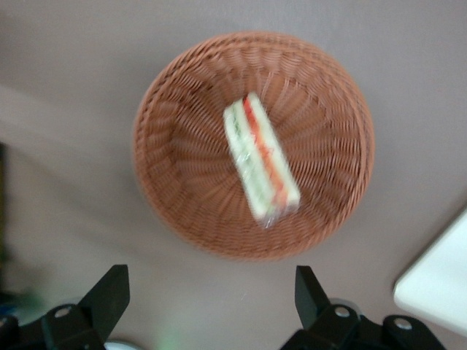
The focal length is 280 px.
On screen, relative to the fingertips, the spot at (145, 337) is lower.
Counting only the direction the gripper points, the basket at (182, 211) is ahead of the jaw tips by 239 millimeters.
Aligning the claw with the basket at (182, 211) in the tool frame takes 63 millimeters left and 34 millimeters down.
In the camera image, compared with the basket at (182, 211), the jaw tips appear lower.
